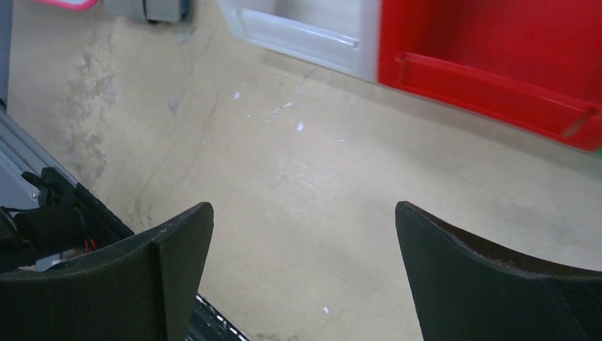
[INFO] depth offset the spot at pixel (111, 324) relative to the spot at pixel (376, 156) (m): -0.16
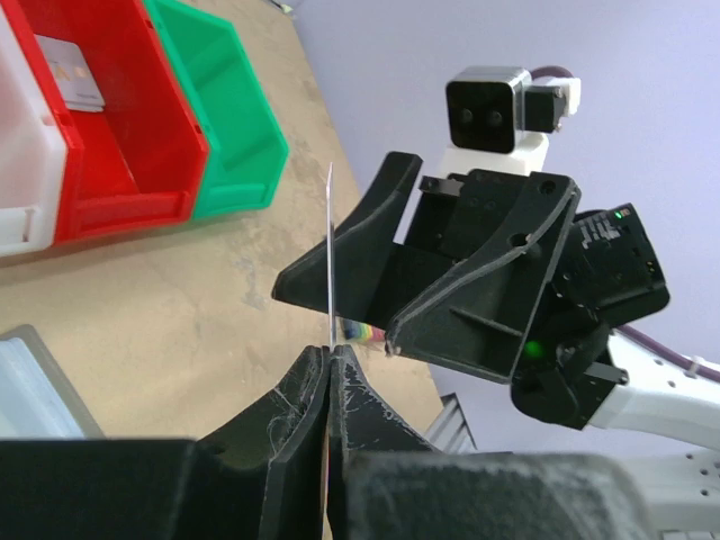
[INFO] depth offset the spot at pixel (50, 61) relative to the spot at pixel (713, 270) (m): -0.25
